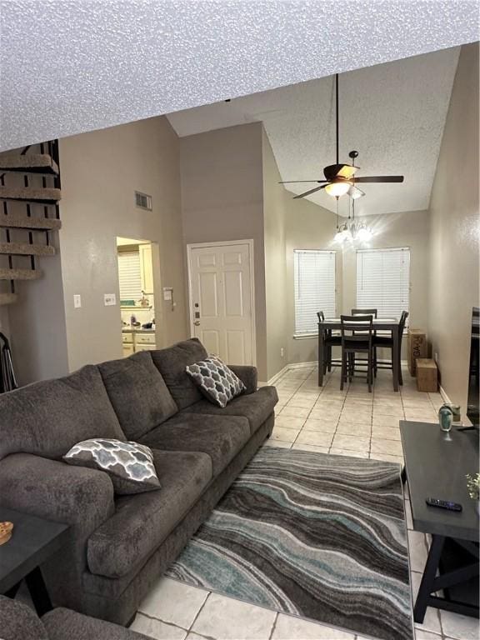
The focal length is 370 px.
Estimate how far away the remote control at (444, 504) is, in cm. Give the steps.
Opposite edges: (425, 501), (462, 508)
True span across the view ~ 16.7 cm
Span in the image = sqrt((462 - 425)**2 + (508 - 501)**2) = 38 px
Depth = focal length * true span / span in the image = 370 * 16.7 / 38 = 162.6 cm
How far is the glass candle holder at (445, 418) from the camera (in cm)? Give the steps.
Opposite edges: (445, 404), (445, 432)
True span across the view ~ 18.8 cm
Span in the image = 432 - 404 = 28 px
Depth = focal length * true span / span in the image = 370 * 18.8 / 28 = 248.4 cm
